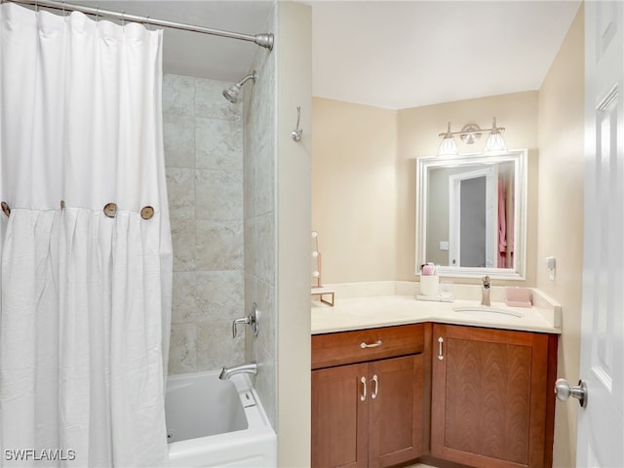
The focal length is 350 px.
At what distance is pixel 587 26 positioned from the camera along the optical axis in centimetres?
90

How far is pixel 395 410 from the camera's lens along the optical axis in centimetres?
197

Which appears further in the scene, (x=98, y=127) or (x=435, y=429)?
(x=435, y=429)

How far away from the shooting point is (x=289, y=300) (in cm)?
148

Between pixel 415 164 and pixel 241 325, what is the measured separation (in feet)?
5.70

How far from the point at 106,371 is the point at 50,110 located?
979 millimetres

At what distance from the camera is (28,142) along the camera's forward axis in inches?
49.0

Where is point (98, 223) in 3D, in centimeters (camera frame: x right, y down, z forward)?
(-79, -4, 130)

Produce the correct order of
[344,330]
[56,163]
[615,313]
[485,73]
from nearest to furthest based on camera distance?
[615,313]
[56,163]
[344,330]
[485,73]

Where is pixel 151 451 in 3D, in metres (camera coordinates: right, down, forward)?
(-0.61, 0.82, 1.33)

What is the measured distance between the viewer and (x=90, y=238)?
1.29 meters

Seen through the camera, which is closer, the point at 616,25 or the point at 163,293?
the point at 616,25

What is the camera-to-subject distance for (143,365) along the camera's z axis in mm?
1331

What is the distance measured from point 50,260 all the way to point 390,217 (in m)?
2.14

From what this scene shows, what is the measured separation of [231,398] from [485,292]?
174 centimetres

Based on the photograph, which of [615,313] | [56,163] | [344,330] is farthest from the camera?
[344,330]

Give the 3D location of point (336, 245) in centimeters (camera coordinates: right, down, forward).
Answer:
(18, 8, 256)

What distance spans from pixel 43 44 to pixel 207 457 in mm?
1670

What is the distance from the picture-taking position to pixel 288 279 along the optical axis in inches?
57.9

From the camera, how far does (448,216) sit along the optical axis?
2.59 m

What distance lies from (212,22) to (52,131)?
2.86ft

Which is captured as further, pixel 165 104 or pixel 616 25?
pixel 165 104

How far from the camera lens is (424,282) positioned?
252 centimetres
